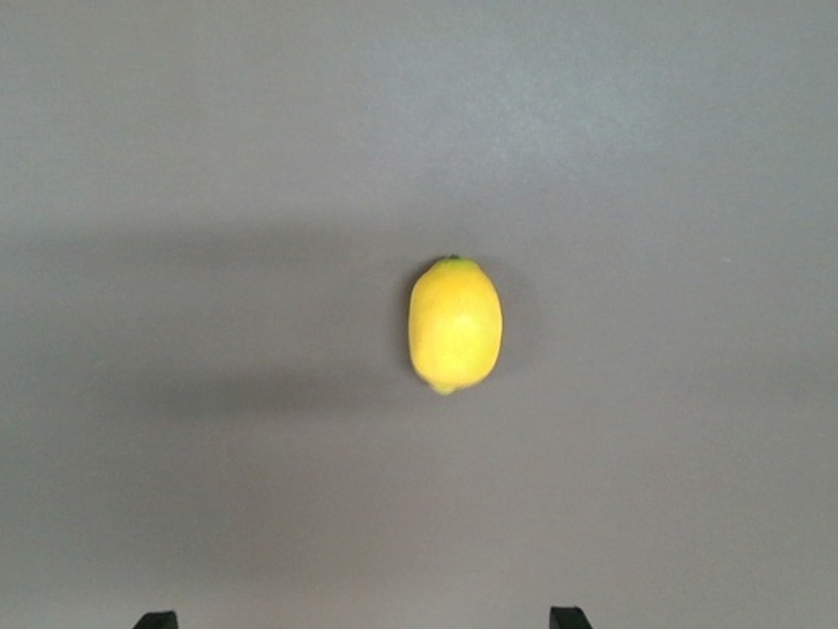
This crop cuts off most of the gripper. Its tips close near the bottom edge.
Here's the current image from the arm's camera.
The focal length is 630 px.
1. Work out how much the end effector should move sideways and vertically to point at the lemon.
Move 4.3 centimeters right and 8.9 centimeters up.
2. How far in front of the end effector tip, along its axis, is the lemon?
That'd be 23.7 centimeters.
